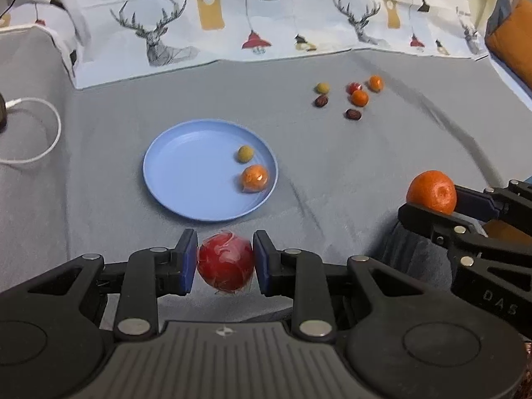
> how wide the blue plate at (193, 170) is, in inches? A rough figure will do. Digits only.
8
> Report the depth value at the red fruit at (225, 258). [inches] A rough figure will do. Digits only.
5
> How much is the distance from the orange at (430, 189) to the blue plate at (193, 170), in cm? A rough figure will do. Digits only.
36
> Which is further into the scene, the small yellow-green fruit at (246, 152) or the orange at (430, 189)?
small yellow-green fruit
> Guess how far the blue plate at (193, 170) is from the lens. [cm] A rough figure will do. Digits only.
47
